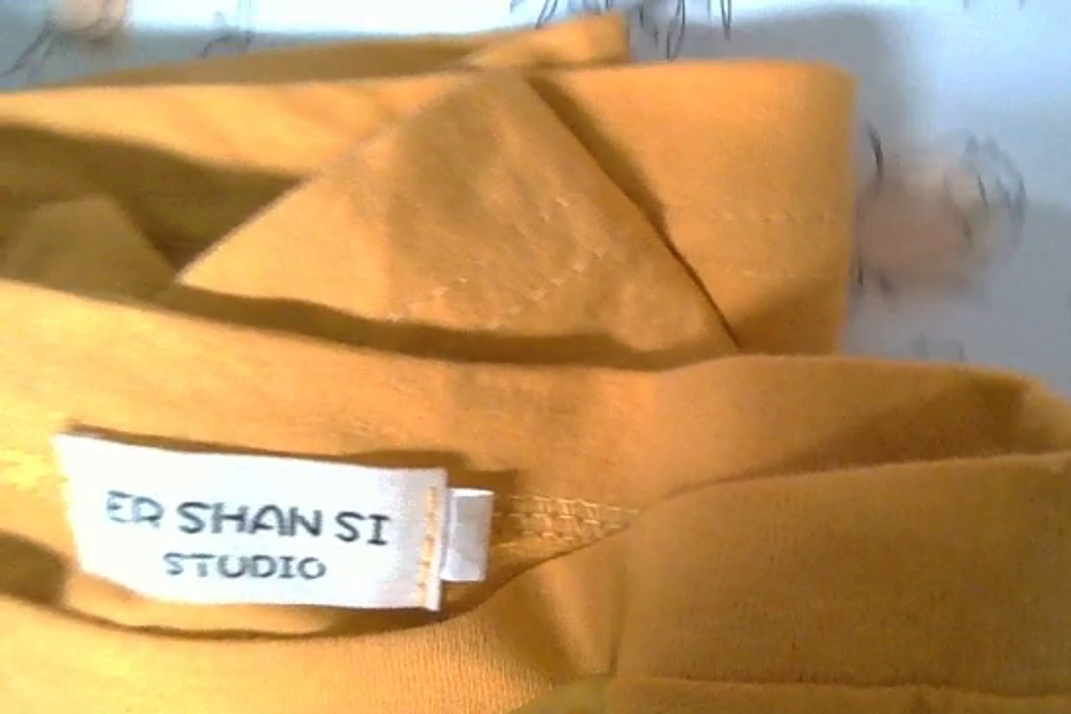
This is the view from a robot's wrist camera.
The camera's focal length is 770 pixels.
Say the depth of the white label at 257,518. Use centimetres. 8.1
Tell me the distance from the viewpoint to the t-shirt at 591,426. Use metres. 0.084
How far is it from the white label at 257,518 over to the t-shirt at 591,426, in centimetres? 3.7
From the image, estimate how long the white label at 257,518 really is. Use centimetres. 4.4
